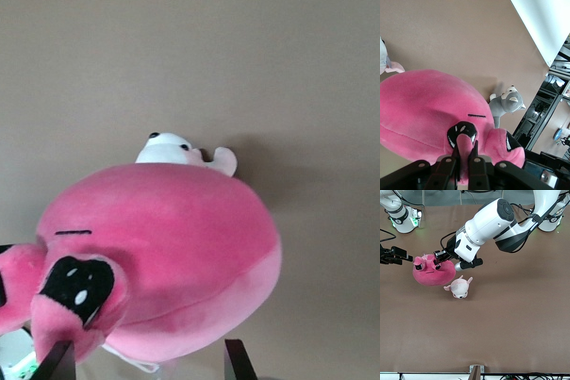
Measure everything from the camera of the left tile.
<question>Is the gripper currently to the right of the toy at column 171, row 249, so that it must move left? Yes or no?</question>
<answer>no</answer>
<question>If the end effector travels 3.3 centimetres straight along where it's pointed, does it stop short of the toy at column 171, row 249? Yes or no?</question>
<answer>yes</answer>
